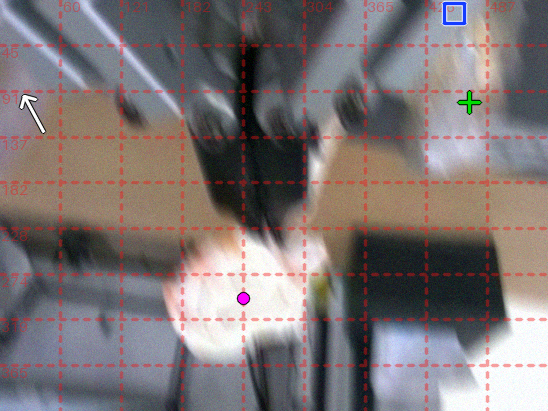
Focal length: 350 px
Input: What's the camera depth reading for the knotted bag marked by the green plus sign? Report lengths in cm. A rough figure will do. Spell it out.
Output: Twenty centimetres
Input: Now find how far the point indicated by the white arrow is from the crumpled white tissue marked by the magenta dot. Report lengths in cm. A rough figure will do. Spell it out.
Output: Nine centimetres
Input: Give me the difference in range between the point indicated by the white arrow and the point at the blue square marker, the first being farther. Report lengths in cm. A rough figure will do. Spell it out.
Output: Seven centimetres
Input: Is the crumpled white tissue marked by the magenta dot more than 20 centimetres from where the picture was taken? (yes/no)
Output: No
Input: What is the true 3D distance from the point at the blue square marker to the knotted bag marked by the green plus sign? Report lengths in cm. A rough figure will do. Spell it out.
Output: Sixteen centimetres
